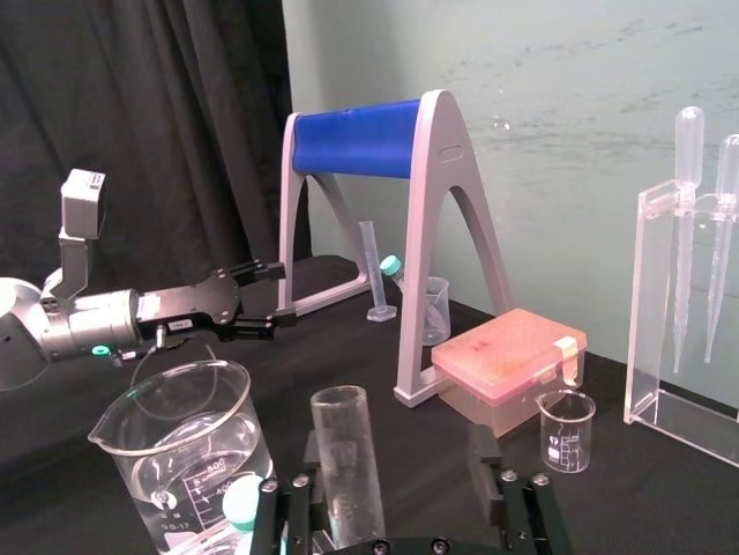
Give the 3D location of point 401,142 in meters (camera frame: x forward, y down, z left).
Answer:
(0.418, -0.131, -0.025)

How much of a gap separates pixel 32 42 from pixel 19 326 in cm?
93.4

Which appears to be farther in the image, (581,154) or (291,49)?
(291,49)

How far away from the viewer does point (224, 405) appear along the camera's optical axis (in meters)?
0.333

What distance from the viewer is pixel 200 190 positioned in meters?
1.056

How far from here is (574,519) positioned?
30.1 centimetres

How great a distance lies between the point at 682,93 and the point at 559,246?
29.2 cm

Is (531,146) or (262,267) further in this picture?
(531,146)

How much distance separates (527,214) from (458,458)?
56.6cm

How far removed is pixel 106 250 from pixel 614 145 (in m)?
1.169

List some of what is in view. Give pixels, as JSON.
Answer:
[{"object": "test tube", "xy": [348, 464]}]

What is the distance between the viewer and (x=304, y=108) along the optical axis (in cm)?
141.5

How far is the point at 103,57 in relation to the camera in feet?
3.416

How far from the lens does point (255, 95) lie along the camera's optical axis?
938mm

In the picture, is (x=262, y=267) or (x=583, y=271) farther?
(x=583, y=271)

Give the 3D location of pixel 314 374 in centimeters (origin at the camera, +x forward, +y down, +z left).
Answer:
(51.9, 10.2, 6.8)

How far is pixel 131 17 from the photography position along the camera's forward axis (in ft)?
3.290

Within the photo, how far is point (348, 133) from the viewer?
1.615 feet
